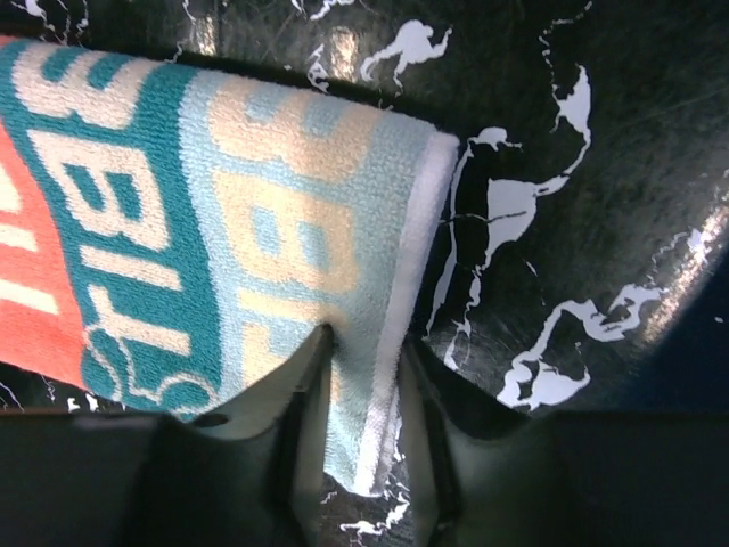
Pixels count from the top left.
In camera coordinates, pixel column 187, row 339 has a depth of 6 inches.
Pixel column 508, row 96 and pixel column 166, row 120 are 3 inches apart.
Between pixel column 508, row 96 and pixel column 197, row 278, the one more in the foreground is pixel column 508, row 96.
Between pixel column 166, row 120 and pixel column 103, row 403, the one that comes first in depth is pixel column 166, row 120.
Between pixel column 287, row 388 and pixel column 619, row 431, the greater distance from the camera belongs to pixel column 287, row 388.
The estimated distance from pixel column 197, row 278 to pixel column 287, row 388 is 3 inches.
The 3D distance between pixel column 103, row 403 and pixel column 619, row 431 comes to 11 inches.
